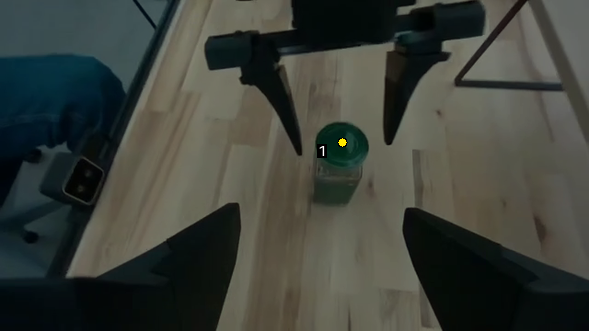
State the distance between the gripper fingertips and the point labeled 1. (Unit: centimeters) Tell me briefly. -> About 15 cm.
